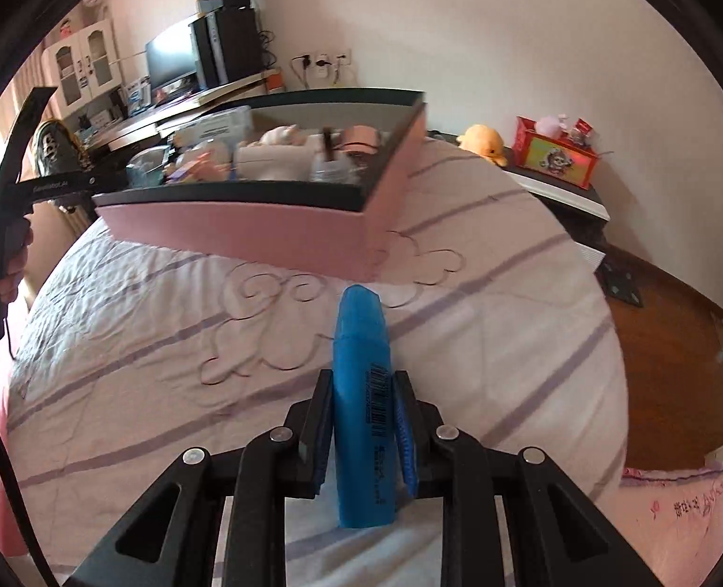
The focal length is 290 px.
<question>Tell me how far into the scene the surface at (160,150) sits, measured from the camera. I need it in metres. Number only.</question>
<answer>0.214</answer>
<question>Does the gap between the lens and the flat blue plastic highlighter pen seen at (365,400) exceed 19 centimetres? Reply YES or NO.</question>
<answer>NO.</answer>
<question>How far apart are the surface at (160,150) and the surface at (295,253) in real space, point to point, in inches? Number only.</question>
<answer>8.4</answer>
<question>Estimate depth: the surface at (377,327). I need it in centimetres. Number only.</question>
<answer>11.6</answer>
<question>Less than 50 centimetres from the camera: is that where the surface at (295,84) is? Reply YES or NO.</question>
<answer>NO.</answer>
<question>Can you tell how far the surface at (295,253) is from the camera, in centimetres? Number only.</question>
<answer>15.8</answer>
